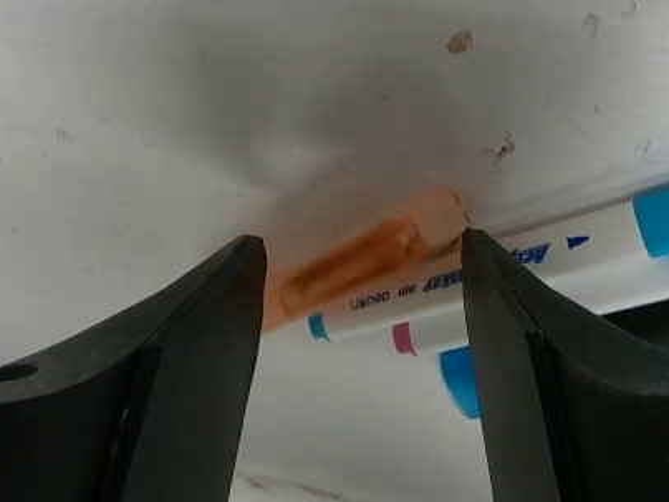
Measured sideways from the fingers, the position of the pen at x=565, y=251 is 0.044 metres to the right.
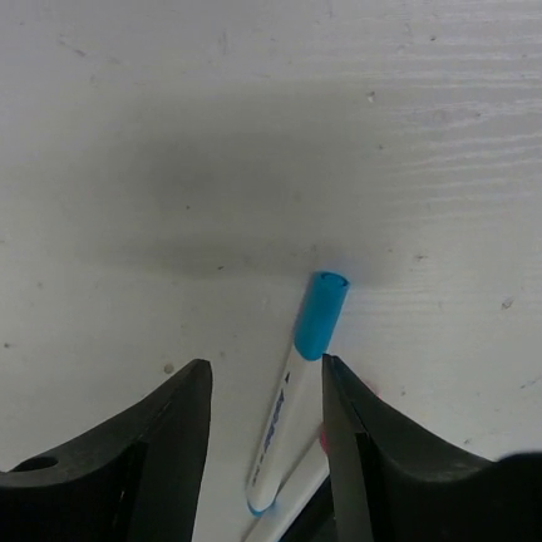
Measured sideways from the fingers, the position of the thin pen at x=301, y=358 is 0.012 metres to the right.
